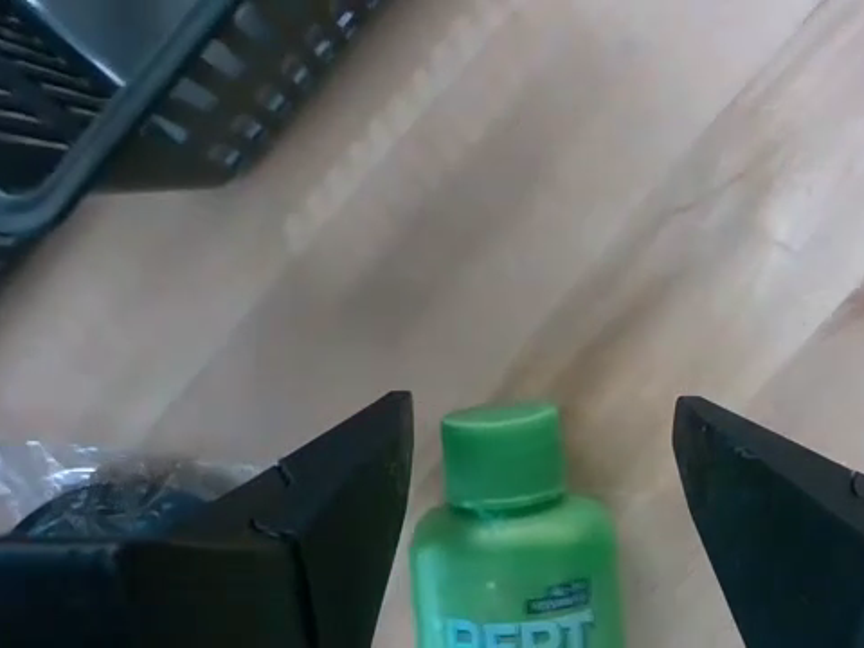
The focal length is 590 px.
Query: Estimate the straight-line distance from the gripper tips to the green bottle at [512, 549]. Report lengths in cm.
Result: Approx. 2.4 cm
